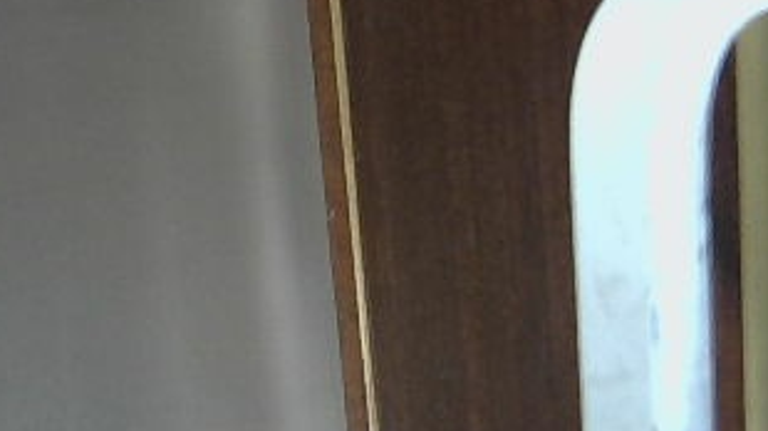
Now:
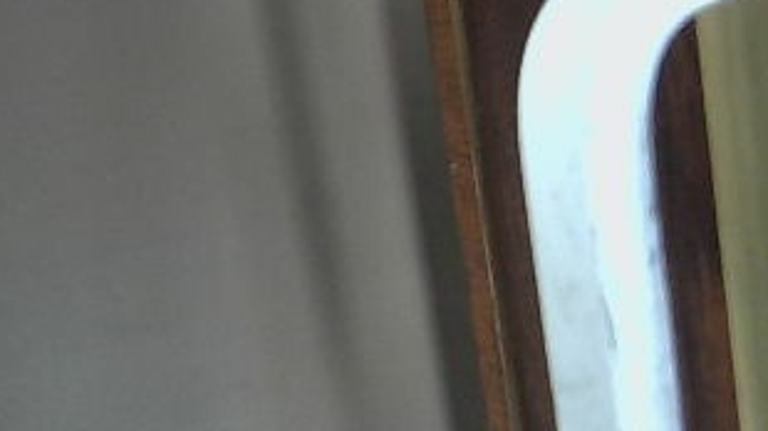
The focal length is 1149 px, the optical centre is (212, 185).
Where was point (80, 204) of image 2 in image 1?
out of view
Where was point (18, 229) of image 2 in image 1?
out of view
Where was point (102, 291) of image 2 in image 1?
out of view
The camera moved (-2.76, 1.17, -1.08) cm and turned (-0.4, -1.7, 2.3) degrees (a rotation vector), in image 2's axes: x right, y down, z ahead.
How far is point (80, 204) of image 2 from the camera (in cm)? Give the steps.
Same point in image 1: out of view, so can't triangulate
Depth ≈ 25.4 cm
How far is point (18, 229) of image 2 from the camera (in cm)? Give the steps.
Same point in image 1: out of view, so can't triangulate
Depth ≈ 25.0 cm
